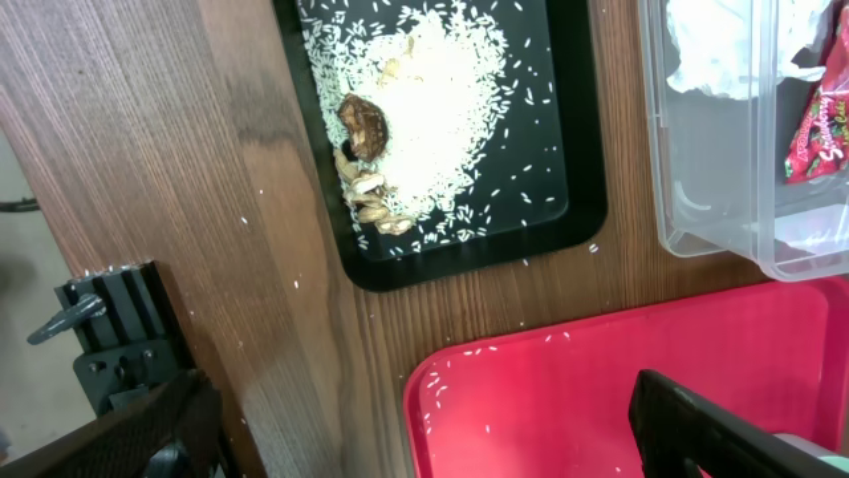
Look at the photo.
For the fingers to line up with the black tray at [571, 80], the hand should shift 11 cm to the right.
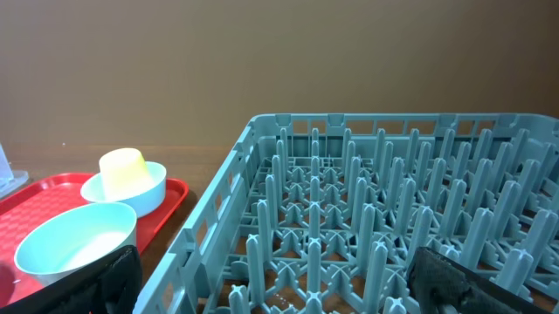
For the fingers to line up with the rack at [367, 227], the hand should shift 9 cm to the right.
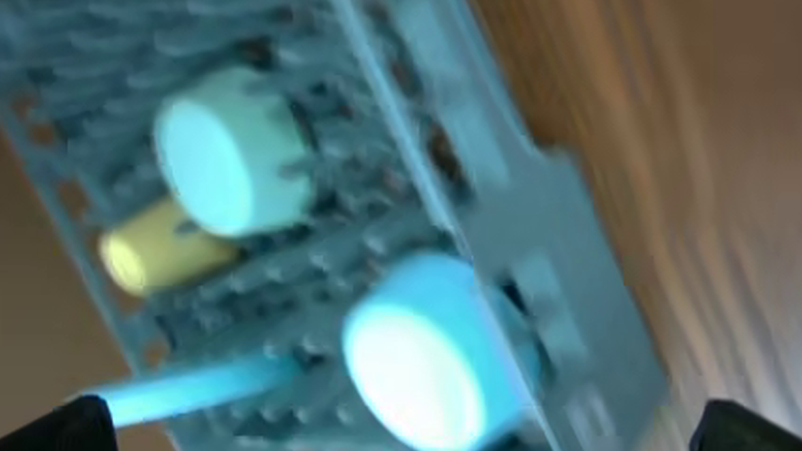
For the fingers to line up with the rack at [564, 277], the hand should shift 8 cm to the right.
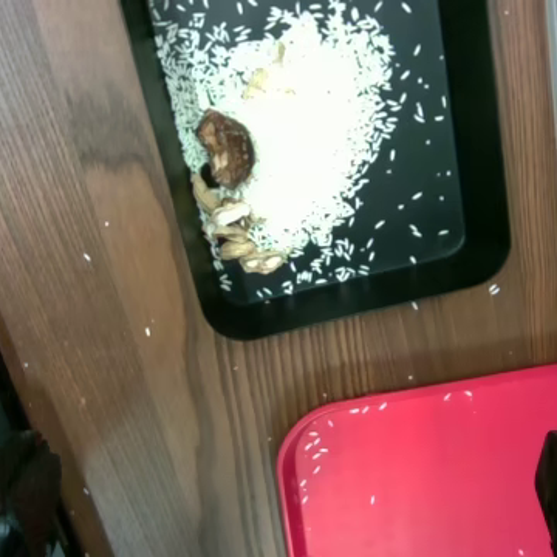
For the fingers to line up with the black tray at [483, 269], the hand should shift 12 cm to the right.
